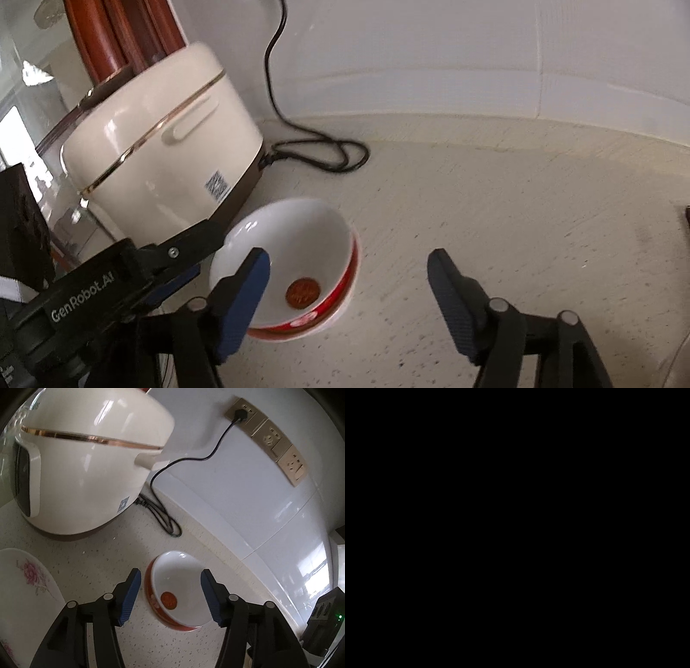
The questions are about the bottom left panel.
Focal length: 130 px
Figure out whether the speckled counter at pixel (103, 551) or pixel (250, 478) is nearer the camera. speckled counter at pixel (103, 551)
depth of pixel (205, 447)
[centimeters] 27.7
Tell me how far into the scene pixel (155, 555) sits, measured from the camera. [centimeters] 26.9
